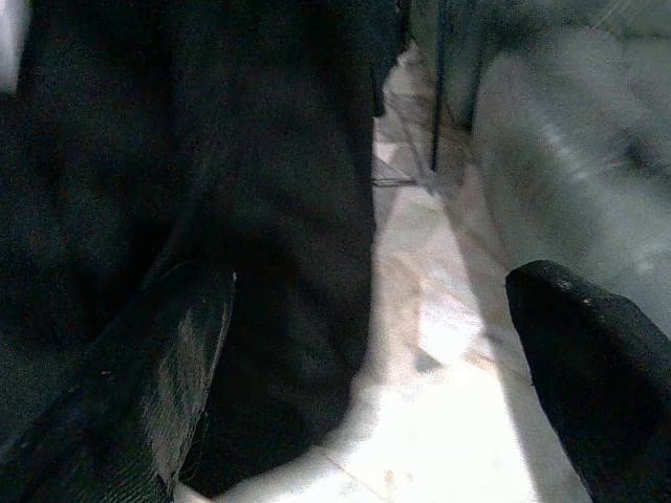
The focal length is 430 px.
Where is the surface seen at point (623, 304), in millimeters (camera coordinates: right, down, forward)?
(52, 11, 74)

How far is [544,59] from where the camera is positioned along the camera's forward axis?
0.789 metres

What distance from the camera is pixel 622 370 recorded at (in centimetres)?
6.2

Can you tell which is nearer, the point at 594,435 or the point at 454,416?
the point at 594,435

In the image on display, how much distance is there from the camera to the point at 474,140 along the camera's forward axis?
3.311ft

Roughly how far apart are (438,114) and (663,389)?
1056 millimetres

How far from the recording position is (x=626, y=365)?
6.1 cm

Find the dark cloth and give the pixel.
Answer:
(211,189)

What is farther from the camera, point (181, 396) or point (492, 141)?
point (492, 141)

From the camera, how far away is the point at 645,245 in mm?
513

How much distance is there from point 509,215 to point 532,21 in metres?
0.376

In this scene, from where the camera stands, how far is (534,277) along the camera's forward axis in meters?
0.092

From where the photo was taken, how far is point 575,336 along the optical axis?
2.86 inches

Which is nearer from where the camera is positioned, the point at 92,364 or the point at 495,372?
the point at 92,364

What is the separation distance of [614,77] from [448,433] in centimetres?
71.9

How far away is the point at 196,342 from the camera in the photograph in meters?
0.076

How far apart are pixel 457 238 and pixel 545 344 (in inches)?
38.92

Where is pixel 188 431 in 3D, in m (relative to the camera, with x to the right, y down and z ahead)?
(-0.025, 0.032, 0.073)
